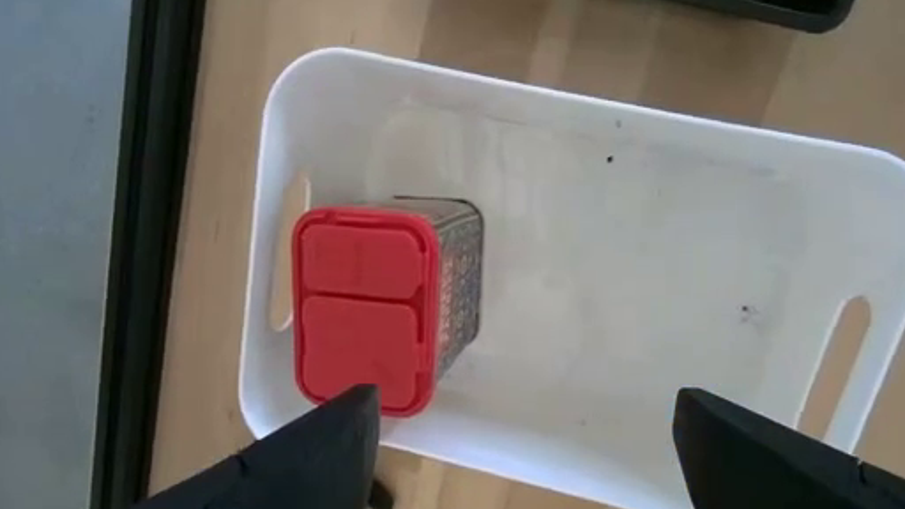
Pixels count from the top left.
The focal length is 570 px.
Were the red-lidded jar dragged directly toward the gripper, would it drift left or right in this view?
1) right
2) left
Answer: 1)
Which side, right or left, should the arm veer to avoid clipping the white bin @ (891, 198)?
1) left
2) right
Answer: 1)
